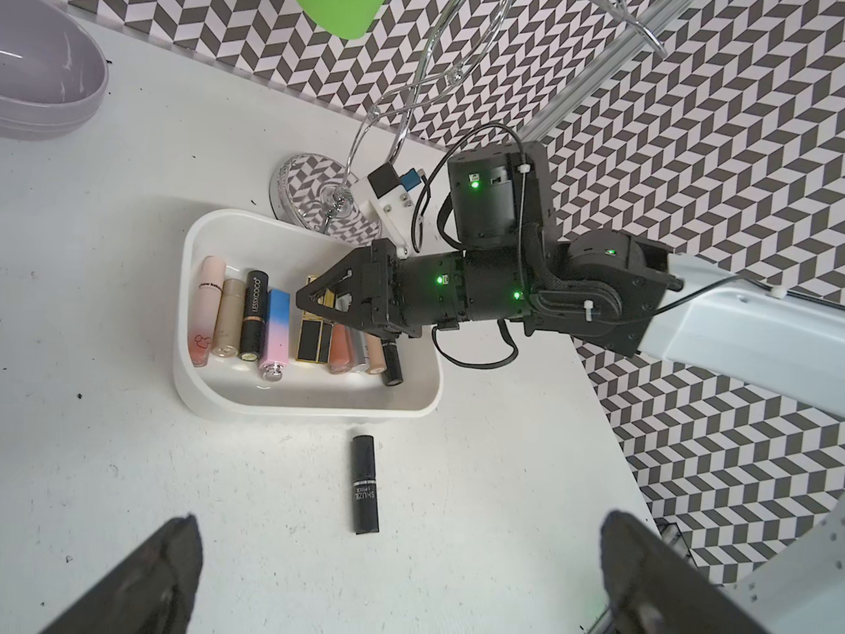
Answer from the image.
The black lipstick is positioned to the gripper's left.
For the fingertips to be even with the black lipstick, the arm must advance 20 cm.
